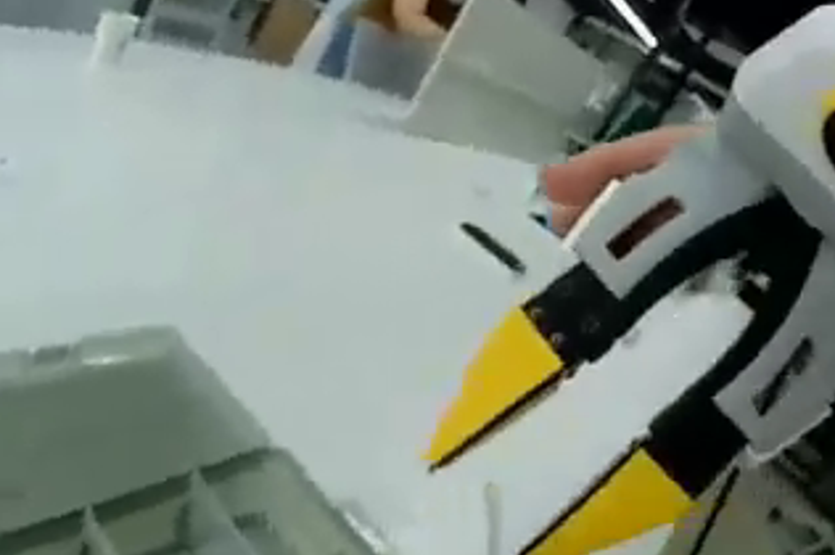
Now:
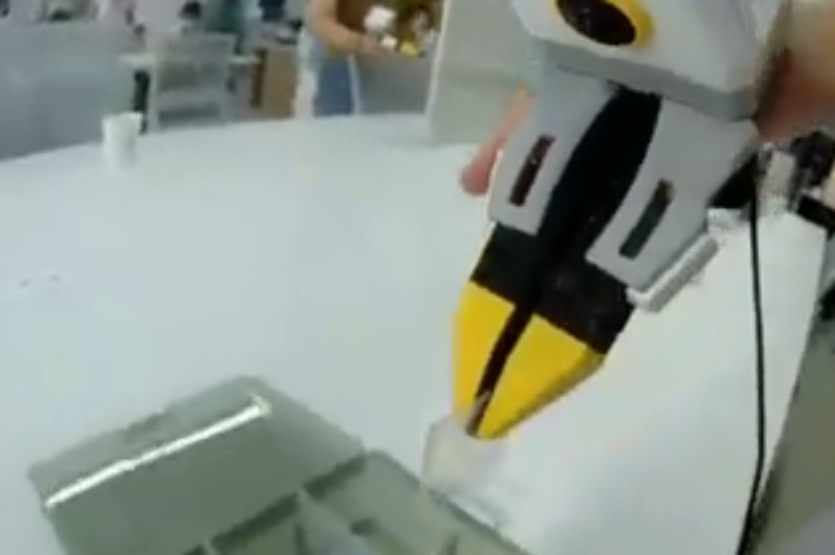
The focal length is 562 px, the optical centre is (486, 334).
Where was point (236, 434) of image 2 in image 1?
[142, 393]
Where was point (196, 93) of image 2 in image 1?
[198, 12]
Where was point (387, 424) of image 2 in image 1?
[300, 425]
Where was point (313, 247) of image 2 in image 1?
[266, 207]
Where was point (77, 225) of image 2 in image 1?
[43, 117]
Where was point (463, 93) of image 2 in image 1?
[456, 93]
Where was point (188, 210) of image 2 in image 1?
[155, 132]
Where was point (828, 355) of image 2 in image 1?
hidden
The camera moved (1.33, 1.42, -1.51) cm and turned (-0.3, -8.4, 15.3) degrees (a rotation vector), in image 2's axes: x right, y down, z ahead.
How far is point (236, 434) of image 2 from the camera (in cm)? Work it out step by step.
Same point in image 1: (142, 393)
Lens distortion: too large to triangulate
Depth ≈ 30.8 cm
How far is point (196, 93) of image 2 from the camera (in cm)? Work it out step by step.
Same point in image 1: (198, 12)
Lens distortion: too large to triangulate
Depth ≈ 242.1 cm
